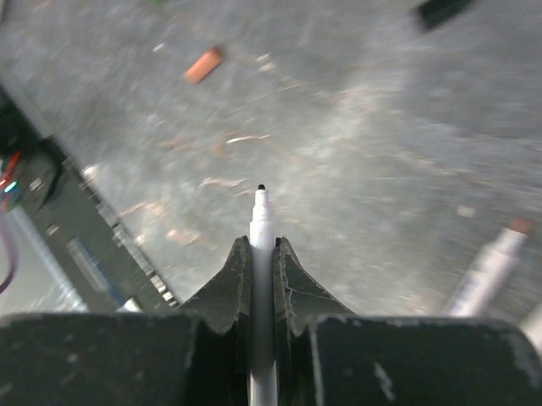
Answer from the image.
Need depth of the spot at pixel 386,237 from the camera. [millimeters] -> It's 235 millimeters away.
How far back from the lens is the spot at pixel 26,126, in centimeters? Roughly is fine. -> I'd say 41 centimeters.
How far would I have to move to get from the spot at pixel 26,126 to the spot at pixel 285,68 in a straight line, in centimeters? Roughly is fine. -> They're about 33 centimeters apart.
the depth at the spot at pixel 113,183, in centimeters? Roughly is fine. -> Maybe 36 centimeters.
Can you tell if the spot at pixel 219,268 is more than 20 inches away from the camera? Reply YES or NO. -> NO
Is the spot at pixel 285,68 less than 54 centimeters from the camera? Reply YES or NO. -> YES
